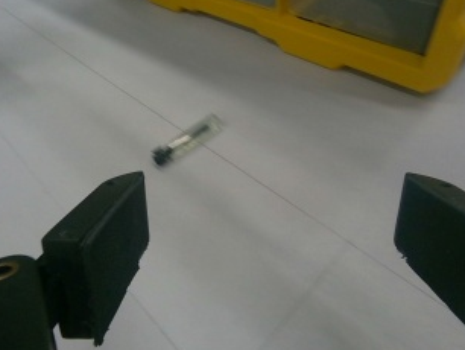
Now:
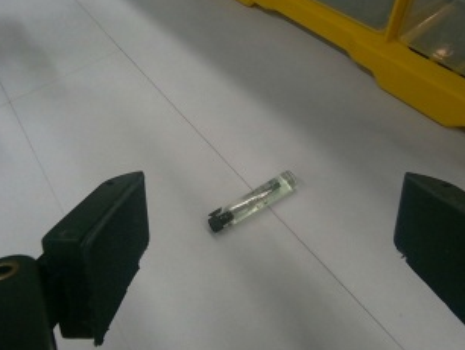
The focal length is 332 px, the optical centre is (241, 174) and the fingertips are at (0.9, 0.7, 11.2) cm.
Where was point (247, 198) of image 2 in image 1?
[181, 137]
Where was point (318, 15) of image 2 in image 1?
[229, 6]
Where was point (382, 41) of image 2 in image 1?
[277, 15]
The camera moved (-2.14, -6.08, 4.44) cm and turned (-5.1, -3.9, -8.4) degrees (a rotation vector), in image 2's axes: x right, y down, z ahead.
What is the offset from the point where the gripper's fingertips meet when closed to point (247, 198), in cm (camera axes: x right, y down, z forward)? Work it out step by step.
Match in image 1: (181, 137)
Lens distortion: small
Corrected for the turn = (181, 137) rotated by (5.1, 3.9, 8.4) degrees = (212, 100)
Disparity in y = 100 - 198 = -98 px
Pixels from centre = 100 - 174 = -74 px
Depth = (focal length * move down - pixels from centre * move ahead) / disparity = (332 * (-6.08) - (-74) * 4.44) / (-98) = (-2018.56 - (-328.56)) / (-98) = -1690 / (-98) = 17.2 cm
Right of the camera = (x - centre x) * depth / focal length = (247 - 241) * 17.2 / 332 = 0.3 cm
Down from the camera = (y - centre y) * depth / focal length = (198 - 174) * 17.2 / 332 = 1.2 cm
Offset = (right, down, depth) - fingertips = (0.3, 1.2, 17.2) - (0.9, 0.7, 11.2) = (-0.6, 0.5, 6.0) cm
Between the fingers? no
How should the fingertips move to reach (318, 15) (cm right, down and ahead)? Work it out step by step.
Match in image 1: (229, 6)
Lens distortion: small
Corrected for the turn = (229, 6) rotated by (5.1, 3.9, 8.4) degrees = (280, -32)
Disparity in y = -32 - 15 = -47 px
Pixels from centre = -32 - 174 = -206 px
Depth = (focal length * move down - pixels from centre * move ahead) / disparity = (332 * (-6.08) - (-206) * 4.44) / (-47) = (-2018.56 - (-914.64)) / (-47) = -1103.92 / (-47) = 23.5 cm
Right of the camera = (x - centre x) * depth / focal length = (318 - 241) * 23.5 / 332 = 5.5 cm
Down from the camera = (y - centre y) * depth / focal length = (15 - 174) * 23.5 / 332 = -11.3 cm
Offset = (right, down, depth) - fingertips = (5.5, -11.3, 23.5) - (0.9, 0.7, 11.2) = (4.6, -12.0, 12.3) cm
Between the fingers? no
